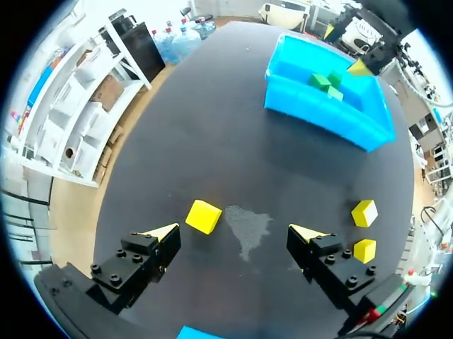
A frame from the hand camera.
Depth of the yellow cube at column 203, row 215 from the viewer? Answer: It's roughly 15.8 cm from the lens.
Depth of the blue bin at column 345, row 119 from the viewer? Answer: It's roughly 15.9 cm from the lens.
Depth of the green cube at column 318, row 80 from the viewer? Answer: It's roughly 19.1 cm from the lens.
